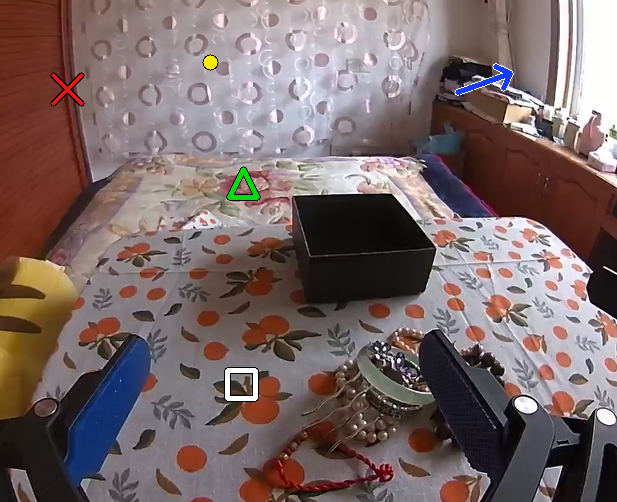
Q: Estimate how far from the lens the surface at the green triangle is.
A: 1.24 m
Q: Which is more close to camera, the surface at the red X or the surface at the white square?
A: the surface at the white square
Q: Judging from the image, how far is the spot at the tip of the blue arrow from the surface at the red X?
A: 2.46 m
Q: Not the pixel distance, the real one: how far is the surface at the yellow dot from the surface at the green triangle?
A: 1.11 m
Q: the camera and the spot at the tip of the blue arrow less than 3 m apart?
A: yep
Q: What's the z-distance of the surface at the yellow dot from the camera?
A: 1.77 m
